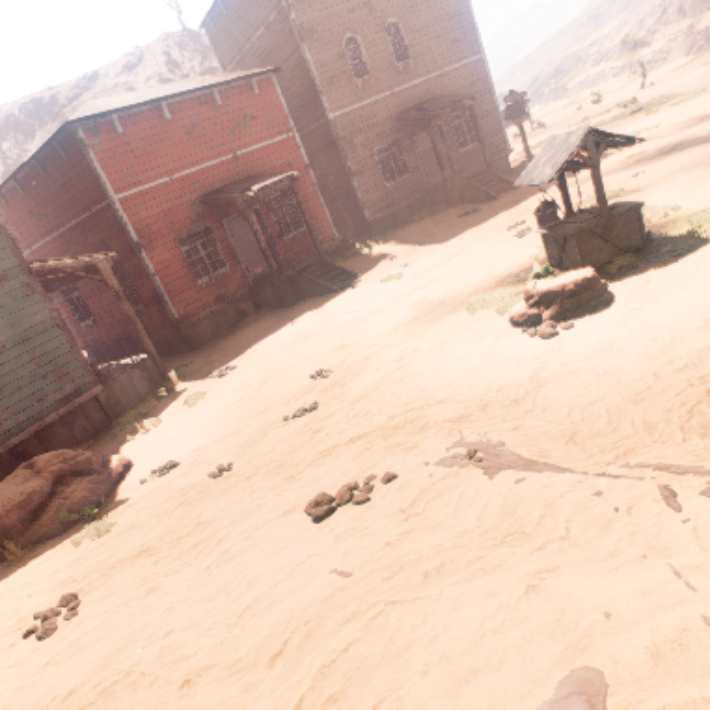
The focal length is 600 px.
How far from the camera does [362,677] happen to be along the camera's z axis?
236cm

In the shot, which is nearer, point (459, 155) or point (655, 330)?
point (655, 330)

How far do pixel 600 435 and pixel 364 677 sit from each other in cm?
463

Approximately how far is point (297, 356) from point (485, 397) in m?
6.62

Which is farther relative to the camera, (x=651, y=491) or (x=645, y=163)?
(x=645, y=163)

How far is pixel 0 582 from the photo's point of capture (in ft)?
25.1

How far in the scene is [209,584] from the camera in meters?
4.60

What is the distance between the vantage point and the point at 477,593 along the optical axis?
2466 millimetres

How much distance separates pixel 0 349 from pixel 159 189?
25.4 ft

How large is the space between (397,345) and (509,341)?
2.71 meters

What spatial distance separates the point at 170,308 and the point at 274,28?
1256 centimetres

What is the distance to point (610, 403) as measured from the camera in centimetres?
671

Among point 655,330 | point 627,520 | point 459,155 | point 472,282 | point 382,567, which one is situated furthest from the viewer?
point 459,155

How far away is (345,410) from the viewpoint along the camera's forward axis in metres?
9.36

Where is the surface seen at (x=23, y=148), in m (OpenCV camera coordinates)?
(-32.59, -19.96, 60.50)

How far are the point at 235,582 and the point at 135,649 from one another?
0.82m

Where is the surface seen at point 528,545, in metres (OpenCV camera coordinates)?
(0.81, 0.90, 2.73)

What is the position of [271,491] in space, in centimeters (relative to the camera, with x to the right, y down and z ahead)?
(-95, 154, 655)

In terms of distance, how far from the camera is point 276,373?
13230 millimetres

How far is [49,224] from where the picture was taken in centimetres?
2073

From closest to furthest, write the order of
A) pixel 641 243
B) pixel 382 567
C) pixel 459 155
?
pixel 382 567 → pixel 641 243 → pixel 459 155

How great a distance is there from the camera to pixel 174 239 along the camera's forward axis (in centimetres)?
1889

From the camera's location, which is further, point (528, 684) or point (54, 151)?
point (54, 151)
